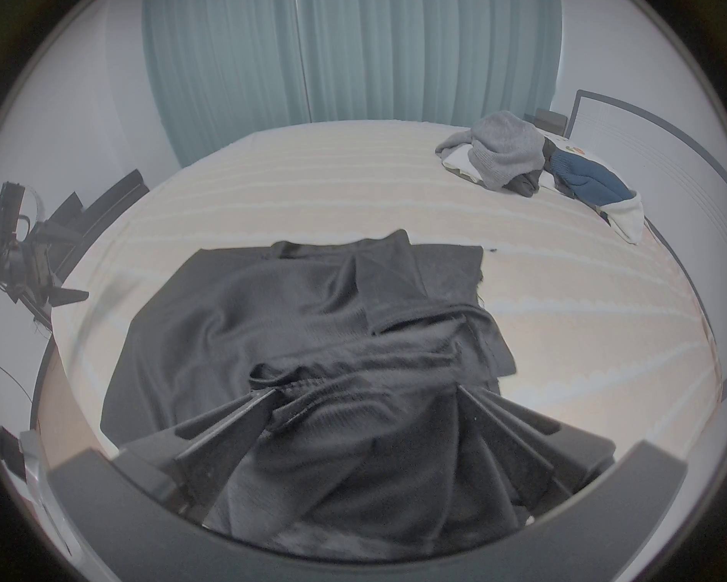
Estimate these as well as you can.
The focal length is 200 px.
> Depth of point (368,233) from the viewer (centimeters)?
20.6 cm
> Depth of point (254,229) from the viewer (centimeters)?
22.5 cm
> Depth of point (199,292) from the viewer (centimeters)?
14.5 cm
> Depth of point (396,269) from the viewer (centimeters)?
15.0 cm
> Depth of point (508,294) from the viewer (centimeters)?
15.2 cm
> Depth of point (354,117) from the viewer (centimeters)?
109.3 cm
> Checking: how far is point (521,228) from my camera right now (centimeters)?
21.2 cm
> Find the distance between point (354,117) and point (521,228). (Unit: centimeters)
142.9 cm
